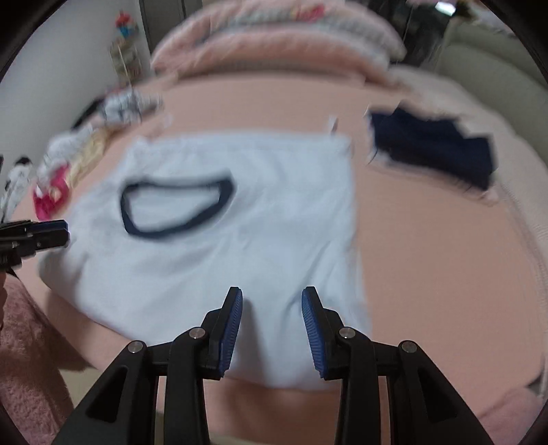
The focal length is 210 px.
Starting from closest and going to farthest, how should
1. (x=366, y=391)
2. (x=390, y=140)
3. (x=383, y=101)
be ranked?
(x=366, y=391) → (x=390, y=140) → (x=383, y=101)

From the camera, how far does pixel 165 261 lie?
183mm

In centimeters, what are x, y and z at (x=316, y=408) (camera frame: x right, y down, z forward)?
(3.1, 12.6, 11.5)

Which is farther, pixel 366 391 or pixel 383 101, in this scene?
pixel 383 101

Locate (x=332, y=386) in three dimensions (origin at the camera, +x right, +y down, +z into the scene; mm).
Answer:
(43, 111, 124)

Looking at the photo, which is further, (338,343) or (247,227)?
(247,227)

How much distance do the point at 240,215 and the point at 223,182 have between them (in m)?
0.059

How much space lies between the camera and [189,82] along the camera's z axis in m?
0.636

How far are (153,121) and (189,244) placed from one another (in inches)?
17.44

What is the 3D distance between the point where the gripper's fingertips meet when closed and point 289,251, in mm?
65

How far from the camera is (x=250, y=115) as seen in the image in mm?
368

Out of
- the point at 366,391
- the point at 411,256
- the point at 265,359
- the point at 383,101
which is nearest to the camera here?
the point at 366,391

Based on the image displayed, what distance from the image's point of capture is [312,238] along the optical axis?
0.195m

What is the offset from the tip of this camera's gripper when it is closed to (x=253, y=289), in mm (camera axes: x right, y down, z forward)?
(-17, 6, 39)

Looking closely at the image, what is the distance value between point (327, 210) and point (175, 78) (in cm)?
104.2

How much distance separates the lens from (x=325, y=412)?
112mm

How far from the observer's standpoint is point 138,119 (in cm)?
43.7

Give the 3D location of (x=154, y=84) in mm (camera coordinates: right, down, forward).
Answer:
(-619, -798, 753)

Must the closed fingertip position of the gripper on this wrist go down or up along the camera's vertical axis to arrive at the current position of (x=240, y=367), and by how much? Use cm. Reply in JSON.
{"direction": "down", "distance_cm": 6.0}

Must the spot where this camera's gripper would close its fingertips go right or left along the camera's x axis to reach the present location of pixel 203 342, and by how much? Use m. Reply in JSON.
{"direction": "left", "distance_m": 0.028}

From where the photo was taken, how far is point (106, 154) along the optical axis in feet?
1.152

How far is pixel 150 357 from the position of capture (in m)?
0.063

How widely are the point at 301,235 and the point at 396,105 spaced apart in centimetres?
54.5

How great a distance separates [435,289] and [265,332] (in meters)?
0.168

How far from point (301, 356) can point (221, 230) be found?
135 mm

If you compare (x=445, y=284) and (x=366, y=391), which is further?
(x=445, y=284)

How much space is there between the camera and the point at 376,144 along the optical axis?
241 millimetres
